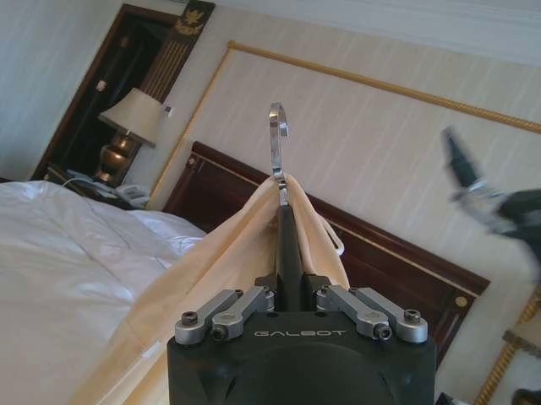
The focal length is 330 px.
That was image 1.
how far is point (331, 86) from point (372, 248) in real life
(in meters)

1.08

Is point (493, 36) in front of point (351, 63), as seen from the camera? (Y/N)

Y

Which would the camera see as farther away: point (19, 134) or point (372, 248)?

point (19, 134)

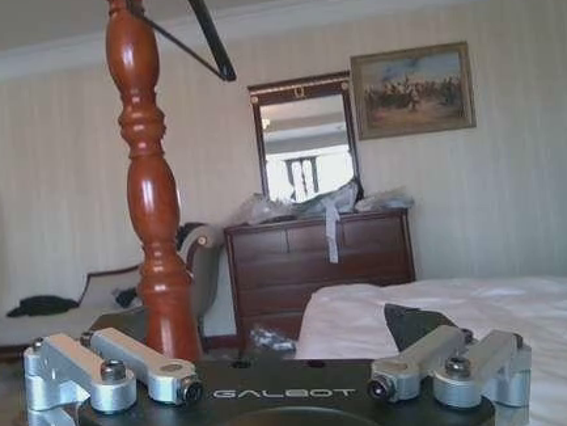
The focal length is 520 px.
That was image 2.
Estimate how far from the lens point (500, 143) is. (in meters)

3.72

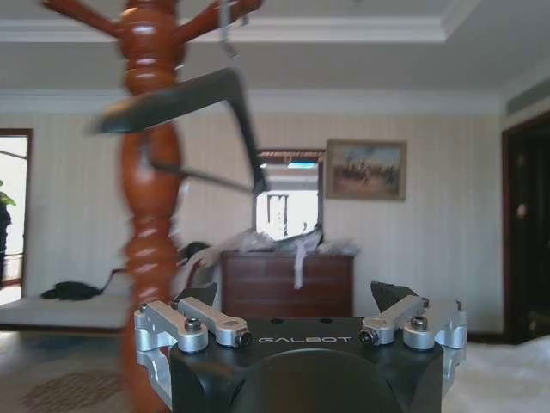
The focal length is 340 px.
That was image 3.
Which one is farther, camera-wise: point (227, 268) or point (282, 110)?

point (282, 110)

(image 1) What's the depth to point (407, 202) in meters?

1.80

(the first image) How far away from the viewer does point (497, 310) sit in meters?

1.53

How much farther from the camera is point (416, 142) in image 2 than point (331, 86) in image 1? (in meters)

1.62

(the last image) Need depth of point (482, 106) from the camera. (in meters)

3.47

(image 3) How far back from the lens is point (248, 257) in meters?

2.99

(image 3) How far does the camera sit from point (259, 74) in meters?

3.10

